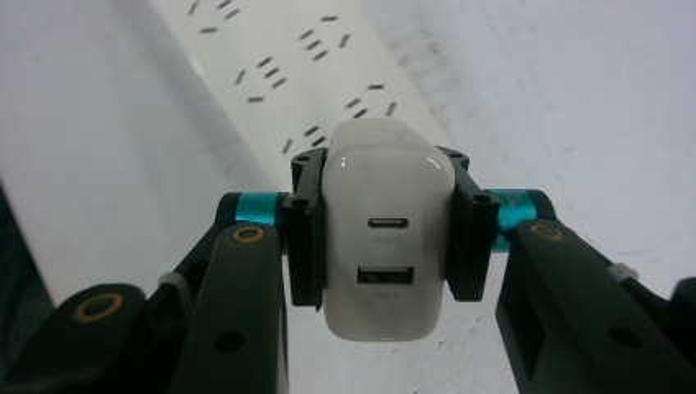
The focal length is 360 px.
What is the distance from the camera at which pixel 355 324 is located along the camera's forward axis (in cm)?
10.1

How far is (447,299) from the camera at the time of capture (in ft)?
0.685

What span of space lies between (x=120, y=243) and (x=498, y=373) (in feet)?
0.758

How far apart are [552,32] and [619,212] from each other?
11.6 cm

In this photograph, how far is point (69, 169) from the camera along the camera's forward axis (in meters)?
0.201

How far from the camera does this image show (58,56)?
202mm

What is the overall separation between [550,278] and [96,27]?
253 mm

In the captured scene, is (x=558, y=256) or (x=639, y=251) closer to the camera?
(x=558, y=256)

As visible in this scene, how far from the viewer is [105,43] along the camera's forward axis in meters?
0.202

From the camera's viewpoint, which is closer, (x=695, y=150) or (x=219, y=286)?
(x=219, y=286)

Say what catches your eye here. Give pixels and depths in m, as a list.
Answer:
- white charger block (383, 225): 0.092 m

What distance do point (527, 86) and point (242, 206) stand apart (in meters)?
0.192

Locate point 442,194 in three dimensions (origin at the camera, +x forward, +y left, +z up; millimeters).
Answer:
(90, -24, 1)

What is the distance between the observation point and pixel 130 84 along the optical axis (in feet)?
0.664

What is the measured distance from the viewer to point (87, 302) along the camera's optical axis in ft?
0.191

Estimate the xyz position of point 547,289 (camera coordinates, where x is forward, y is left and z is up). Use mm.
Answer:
(61, -34, -16)

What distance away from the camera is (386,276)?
0.096 meters
